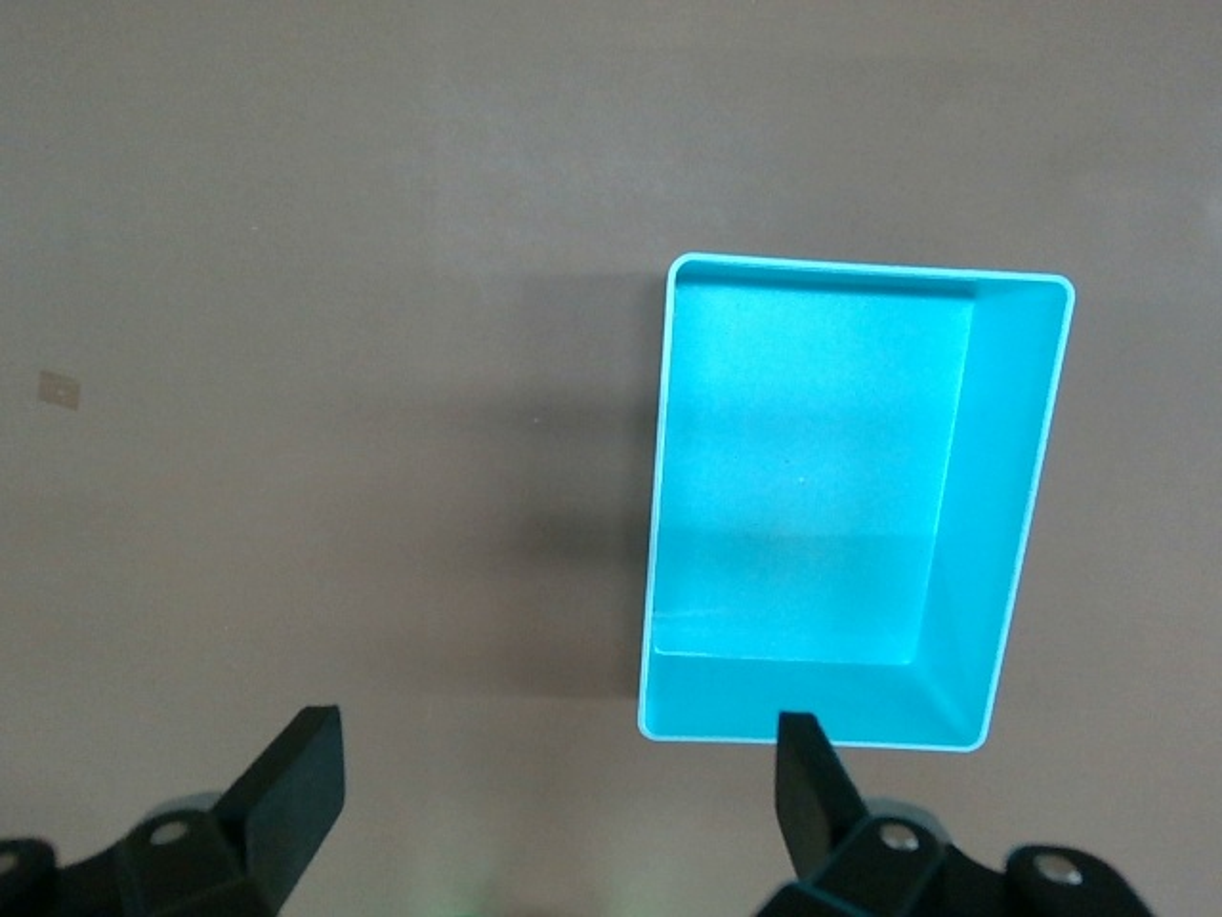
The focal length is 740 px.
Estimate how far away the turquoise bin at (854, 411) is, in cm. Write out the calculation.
Actual size ≈ 25.4 cm
Edges: (653, 493), (1030, 519)
Size in the image = √((1030 − 653)² + (519 − 493)²) = 378 px
Depth = focal length × actual size ÷ size in the image = 740 × 25.4 ÷ 378 = 49.7 cm
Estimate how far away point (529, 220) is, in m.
0.514
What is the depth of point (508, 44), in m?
0.487
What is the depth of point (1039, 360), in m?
0.455
